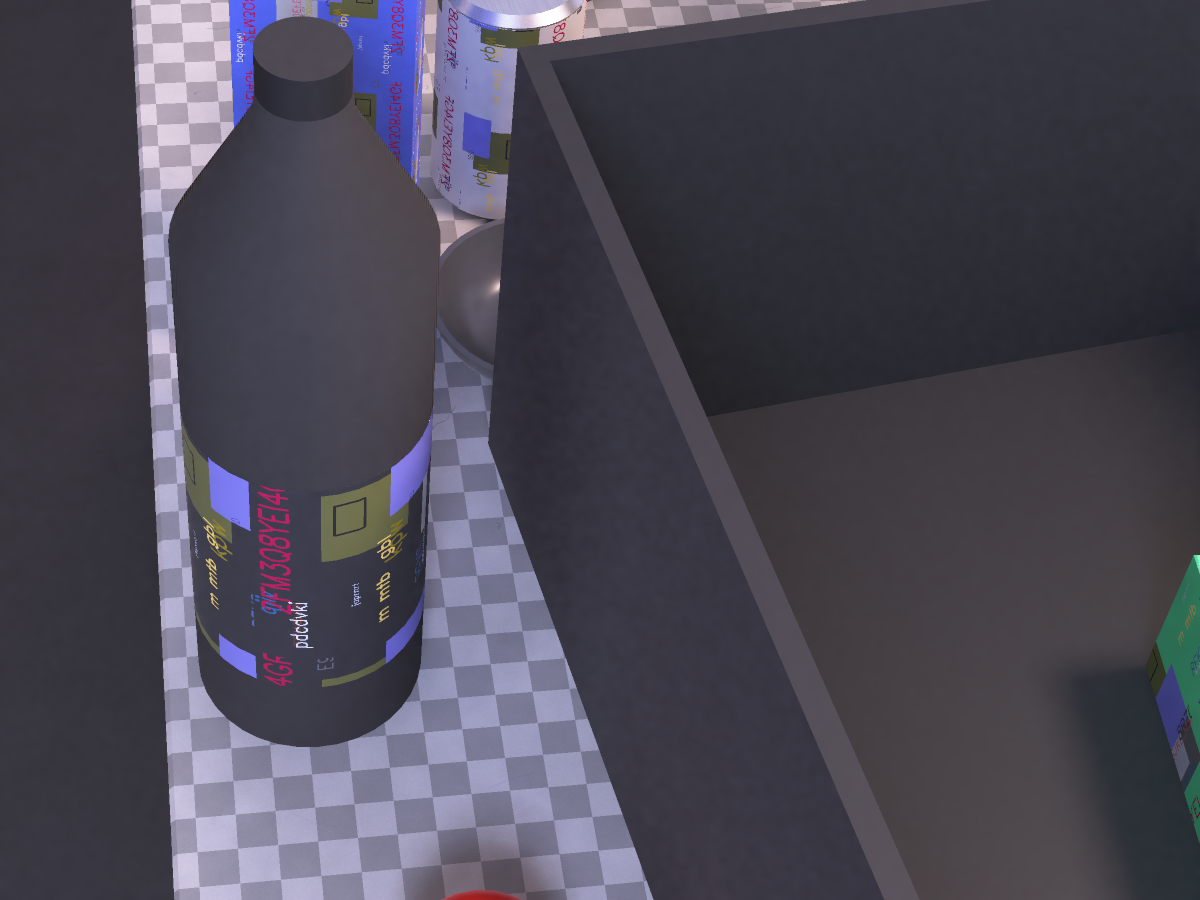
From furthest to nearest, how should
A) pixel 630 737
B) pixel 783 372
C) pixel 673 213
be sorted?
1. pixel 783 372
2. pixel 673 213
3. pixel 630 737

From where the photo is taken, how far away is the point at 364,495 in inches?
32.47

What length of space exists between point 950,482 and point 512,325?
0.705 feet

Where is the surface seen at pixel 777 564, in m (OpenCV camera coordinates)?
(0.074, 0.048, 1.005)

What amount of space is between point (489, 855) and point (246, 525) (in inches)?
6.56

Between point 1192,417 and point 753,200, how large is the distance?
252 millimetres

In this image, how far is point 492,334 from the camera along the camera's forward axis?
3.529ft

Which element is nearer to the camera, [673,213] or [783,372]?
[673,213]

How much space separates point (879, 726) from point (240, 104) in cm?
35.4

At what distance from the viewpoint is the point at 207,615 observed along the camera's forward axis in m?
0.897

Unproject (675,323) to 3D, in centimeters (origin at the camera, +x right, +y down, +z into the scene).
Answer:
(3.1, -5.3, 100.1)

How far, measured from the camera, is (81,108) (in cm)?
229.9

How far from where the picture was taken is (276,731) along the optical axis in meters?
0.924

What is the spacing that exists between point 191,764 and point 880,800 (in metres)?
0.265

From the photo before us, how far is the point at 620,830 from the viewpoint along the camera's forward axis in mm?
918

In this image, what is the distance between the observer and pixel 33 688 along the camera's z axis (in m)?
1.867

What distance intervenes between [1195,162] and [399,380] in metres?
0.407

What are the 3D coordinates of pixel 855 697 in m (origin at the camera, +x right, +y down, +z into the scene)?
(0.102, 0.099, 0.964)

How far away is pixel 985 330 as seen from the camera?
1.069m

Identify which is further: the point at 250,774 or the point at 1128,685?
the point at 1128,685

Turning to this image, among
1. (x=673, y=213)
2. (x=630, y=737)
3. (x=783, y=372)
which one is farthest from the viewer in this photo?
(x=783, y=372)

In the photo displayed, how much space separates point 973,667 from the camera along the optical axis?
979mm
